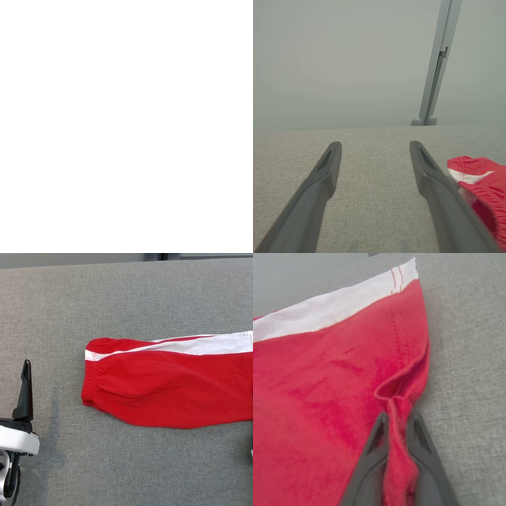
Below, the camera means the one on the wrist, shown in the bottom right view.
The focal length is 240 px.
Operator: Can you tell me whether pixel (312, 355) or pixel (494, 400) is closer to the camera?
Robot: pixel (494, 400)
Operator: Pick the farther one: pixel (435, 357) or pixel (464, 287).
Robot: pixel (464, 287)
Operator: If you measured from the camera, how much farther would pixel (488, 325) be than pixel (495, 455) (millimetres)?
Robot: 44 mm
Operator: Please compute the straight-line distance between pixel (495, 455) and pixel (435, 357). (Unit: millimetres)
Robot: 57 mm
